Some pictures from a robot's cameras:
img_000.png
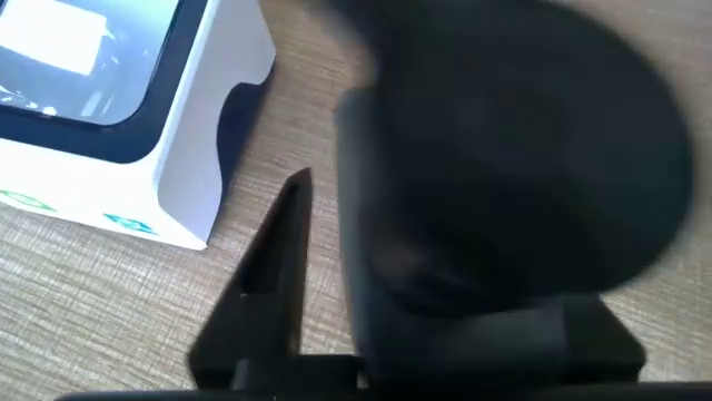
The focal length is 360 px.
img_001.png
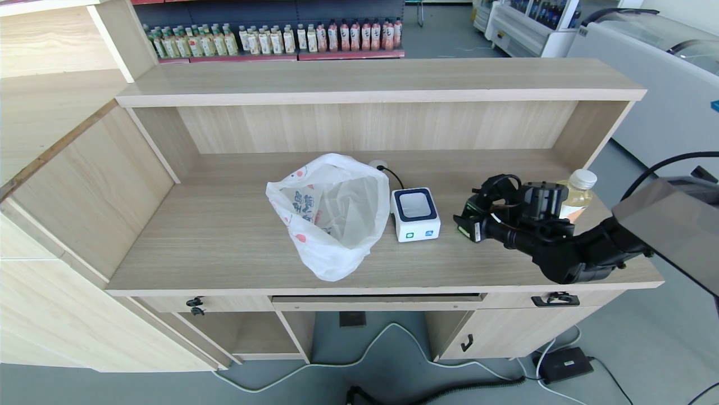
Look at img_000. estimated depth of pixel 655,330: 0.150 m.
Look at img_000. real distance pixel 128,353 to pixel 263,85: 0.140 m.
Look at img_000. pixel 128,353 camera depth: 0.149 m.
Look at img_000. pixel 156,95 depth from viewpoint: 0.134 m.
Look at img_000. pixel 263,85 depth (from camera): 0.191 m.
